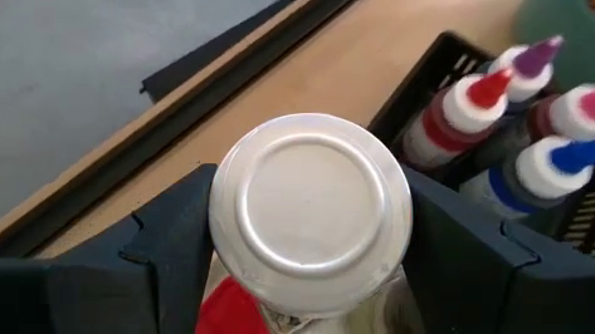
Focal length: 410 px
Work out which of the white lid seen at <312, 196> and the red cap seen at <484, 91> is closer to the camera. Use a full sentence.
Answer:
Checking the white lid seen at <312, 196> against the red cap seen at <484, 91>, the one with less depth is the white lid.
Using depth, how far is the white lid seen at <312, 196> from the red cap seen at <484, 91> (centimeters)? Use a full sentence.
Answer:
The 3D distance between the white lid seen at <312, 196> and the red cap seen at <484, 91> comes to 15.3 cm.
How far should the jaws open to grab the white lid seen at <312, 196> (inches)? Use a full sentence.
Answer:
Width-wise, the white lid seen at <312, 196> comes in at 1.7 in.
